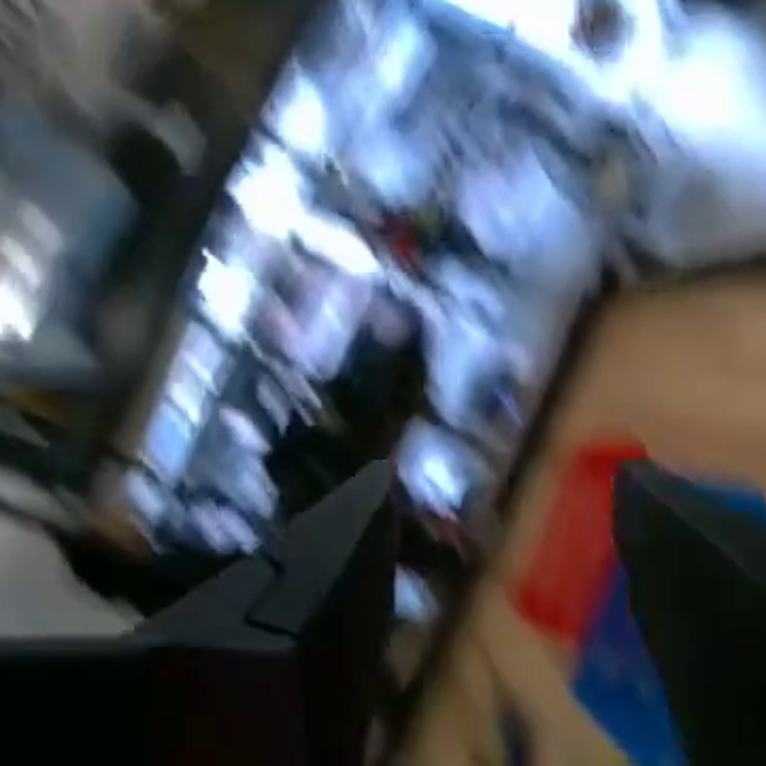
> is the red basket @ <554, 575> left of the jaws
nope
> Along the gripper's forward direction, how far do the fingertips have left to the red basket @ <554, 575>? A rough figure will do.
35 centimetres
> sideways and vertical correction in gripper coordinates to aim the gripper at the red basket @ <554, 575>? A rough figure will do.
7 centimetres to the right, 27 centimetres down
